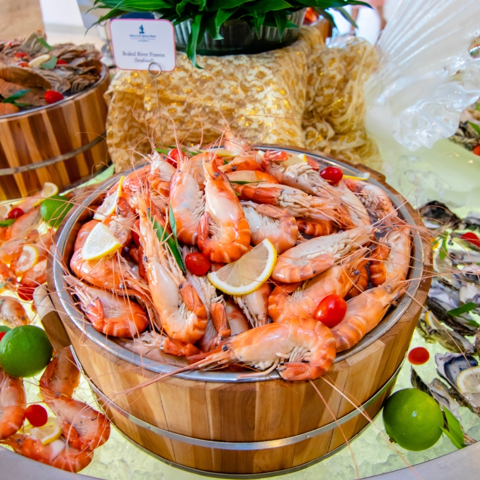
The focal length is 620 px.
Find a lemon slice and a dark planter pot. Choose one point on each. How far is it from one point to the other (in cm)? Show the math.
Lemon slice: at (246, 270), depth ≈ 57.4 cm
Dark planter pot: at (240, 37), depth ≈ 93.1 cm
Gap across the image ≈ 33.5 cm
Depth gap = 93.1 − 57.4 = 35.7 cm
Total distance = √(gap across the image² + depth gap²) = √(33.5² + 35.7²) = 49.0 cm
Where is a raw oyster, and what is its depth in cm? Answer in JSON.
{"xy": [443, 336], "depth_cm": 73.2}
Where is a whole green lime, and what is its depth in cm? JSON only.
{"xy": [413, 419], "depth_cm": 60.5}
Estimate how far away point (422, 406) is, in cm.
61.0
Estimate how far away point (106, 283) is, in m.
0.60
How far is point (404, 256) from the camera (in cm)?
61.3
